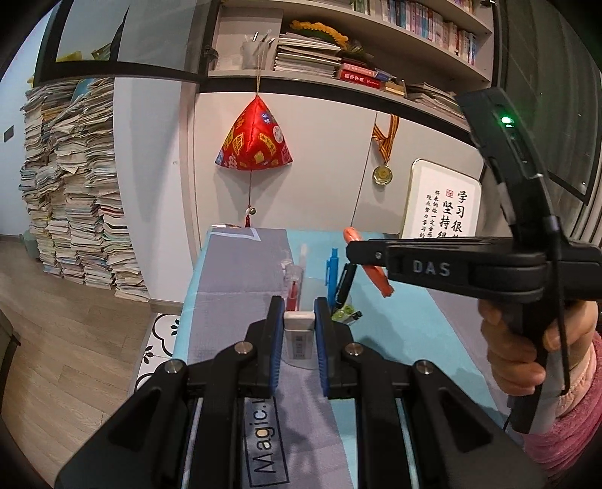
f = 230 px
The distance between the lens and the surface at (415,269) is 9.4cm.
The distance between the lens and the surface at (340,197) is 72.0cm.
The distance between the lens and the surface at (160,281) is 74.8cm.
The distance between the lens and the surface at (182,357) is 23.4cm.
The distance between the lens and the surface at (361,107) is 56.3cm.
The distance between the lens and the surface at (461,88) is 66.9cm.
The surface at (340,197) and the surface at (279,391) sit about 60.7cm from each other.
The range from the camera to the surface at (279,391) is 22.6cm.
